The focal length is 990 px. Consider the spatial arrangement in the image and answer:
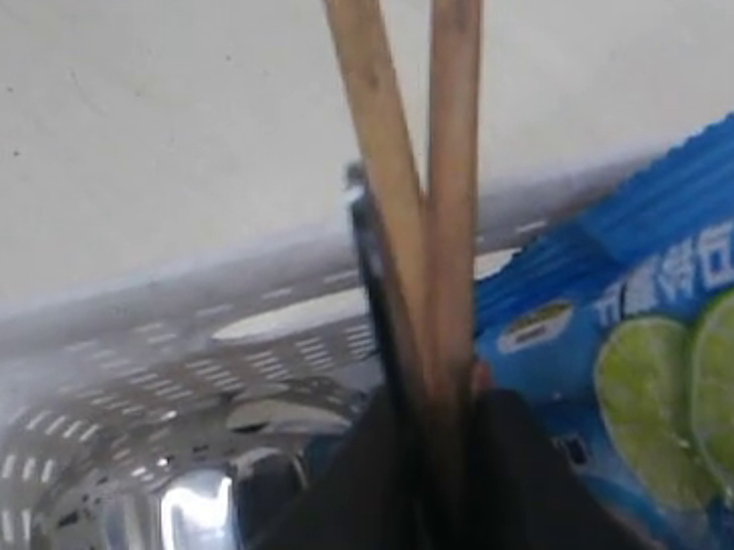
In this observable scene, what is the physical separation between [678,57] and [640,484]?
0.141 metres

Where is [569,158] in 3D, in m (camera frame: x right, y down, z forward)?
(0.046, -0.027, 0.224)

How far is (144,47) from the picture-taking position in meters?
0.235

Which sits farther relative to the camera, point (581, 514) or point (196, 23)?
point (196, 23)

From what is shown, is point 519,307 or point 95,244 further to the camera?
point 95,244

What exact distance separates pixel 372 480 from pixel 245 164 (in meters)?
0.145

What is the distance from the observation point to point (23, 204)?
228mm

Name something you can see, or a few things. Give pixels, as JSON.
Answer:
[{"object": "steel cup", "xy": [210, 516]}]

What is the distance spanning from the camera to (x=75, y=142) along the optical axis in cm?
23.1

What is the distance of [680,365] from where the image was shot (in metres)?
0.115

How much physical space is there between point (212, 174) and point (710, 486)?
0.476 feet

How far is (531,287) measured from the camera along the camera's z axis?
15.0 centimetres

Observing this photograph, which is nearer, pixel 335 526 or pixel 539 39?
pixel 335 526

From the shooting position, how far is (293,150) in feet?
0.754

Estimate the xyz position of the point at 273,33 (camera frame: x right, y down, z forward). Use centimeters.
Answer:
(-2.2, -5.8, 23.6)

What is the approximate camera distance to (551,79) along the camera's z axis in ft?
0.763

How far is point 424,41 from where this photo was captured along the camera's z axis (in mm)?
235

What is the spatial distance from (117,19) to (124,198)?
0.146ft
